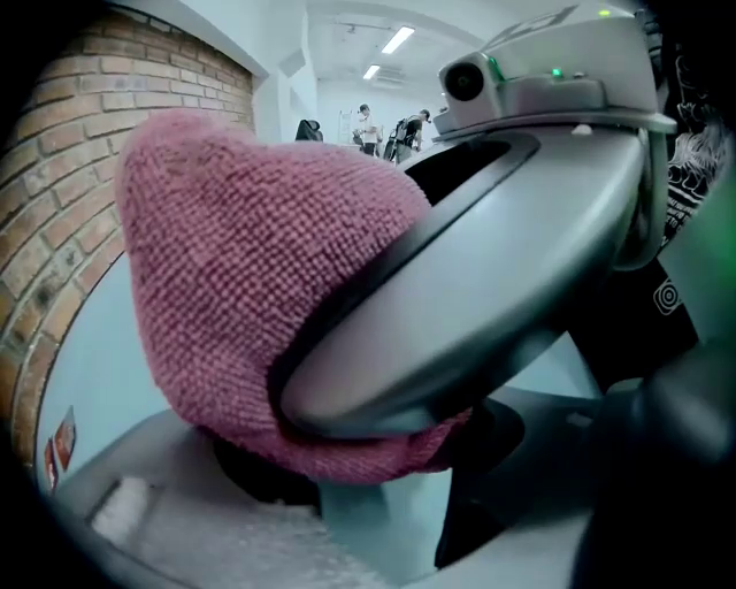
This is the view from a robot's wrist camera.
(1) How far does the point at 335,134 lie from the point of view of this shot? In m, please. No need to be exact. Number only.
Solution: 3.4
(2) Camera distance of the point at 347,132? In m, please. No need to be exact. Number only.
Solution: 3.4
(3) Measure the straight-line distance from the point at 335,134 to the point at 347,132. In m, please. No need to be exact. Number only.
Solution: 0.3
